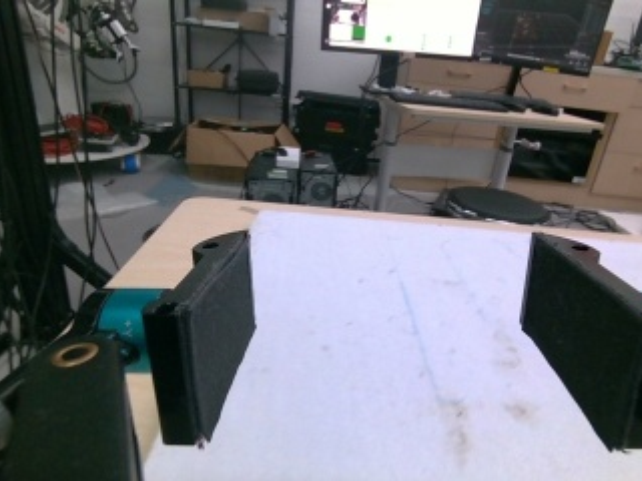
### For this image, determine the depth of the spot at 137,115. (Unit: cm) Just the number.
315

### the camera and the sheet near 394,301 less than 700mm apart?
Yes.

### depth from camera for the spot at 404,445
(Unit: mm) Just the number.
203

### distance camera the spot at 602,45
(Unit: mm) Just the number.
2401

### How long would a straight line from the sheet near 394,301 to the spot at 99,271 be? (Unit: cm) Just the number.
107

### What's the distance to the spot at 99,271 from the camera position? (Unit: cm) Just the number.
118

